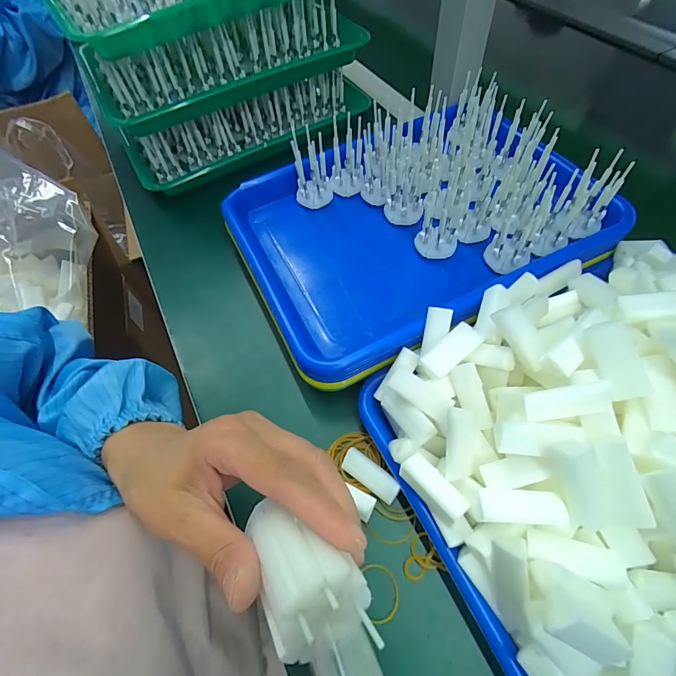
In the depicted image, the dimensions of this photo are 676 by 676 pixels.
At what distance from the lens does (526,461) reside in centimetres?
22.5

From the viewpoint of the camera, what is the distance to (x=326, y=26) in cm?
47.6

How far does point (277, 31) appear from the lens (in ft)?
1.49

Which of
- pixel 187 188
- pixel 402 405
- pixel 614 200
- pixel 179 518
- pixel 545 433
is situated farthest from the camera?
pixel 187 188

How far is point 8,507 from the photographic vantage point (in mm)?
163

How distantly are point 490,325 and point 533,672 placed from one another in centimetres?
19.9

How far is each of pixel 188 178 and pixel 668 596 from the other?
574 millimetres

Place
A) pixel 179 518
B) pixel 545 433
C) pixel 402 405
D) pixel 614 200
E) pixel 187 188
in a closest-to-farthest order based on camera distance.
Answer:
1. pixel 179 518
2. pixel 545 433
3. pixel 402 405
4. pixel 614 200
5. pixel 187 188

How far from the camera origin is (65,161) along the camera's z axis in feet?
2.52

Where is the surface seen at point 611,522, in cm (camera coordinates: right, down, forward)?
(15.0, 10.1, 20.5)

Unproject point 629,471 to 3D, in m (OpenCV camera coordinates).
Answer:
(0.160, 0.074, 0.206)

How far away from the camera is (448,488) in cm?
23.6

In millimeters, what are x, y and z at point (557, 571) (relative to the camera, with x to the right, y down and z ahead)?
(112, 118, 189)

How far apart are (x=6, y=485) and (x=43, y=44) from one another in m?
1.09

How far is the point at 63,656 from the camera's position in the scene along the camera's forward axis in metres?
0.15

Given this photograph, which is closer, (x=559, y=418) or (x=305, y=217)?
(x=559, y=418)

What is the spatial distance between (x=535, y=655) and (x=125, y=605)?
210mm

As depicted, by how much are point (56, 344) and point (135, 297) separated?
457mm

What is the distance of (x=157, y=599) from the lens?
0.665 feet

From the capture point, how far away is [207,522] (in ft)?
0.57

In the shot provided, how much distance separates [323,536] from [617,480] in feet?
0.56

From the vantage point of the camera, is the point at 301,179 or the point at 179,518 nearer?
the point at 179,518

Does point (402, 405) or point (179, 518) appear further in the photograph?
point (402, 405)
